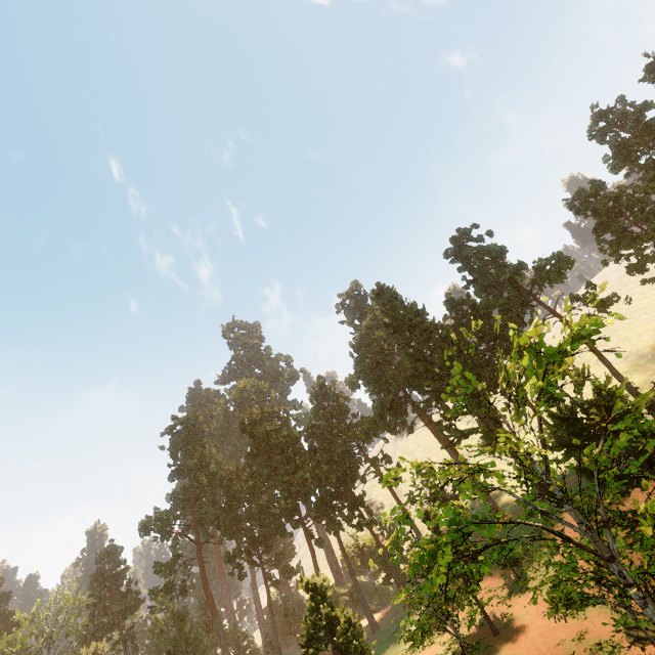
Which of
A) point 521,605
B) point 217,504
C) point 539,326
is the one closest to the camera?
point 539,326

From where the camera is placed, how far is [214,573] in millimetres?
69562

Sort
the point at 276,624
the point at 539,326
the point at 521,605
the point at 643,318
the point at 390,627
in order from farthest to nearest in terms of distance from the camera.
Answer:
1. the point at 643,318
2. the point at 276,624
3. the point at 390,627
4. the point at 521,605
5. the point at 539,326

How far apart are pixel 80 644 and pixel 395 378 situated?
56.5 metres

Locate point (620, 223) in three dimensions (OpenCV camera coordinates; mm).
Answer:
(29238, -10358, 32656)

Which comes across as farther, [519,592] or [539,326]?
[519,592]

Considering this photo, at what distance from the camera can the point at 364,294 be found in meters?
62.0

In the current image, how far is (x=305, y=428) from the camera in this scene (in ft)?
156

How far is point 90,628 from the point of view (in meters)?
46.9

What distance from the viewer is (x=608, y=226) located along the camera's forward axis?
3347 cm

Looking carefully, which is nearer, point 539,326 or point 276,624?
point 539,326

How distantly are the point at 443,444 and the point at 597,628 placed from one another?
27886 mm

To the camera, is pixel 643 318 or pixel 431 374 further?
pixel 643 318

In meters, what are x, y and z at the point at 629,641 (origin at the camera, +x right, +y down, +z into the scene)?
(15.01, 15.56, 16.25)

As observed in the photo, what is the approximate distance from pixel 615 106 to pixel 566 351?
1745 inches

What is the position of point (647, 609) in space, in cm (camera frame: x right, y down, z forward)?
(931, 821, 953)

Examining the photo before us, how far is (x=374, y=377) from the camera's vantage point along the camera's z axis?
48.6 m

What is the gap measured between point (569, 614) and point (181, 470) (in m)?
47.6

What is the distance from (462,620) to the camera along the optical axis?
89.2 feet

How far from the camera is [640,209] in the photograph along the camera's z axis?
32.3 meters

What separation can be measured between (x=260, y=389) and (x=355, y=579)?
32452mm

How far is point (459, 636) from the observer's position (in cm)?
1795

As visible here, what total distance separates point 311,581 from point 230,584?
69.6 m
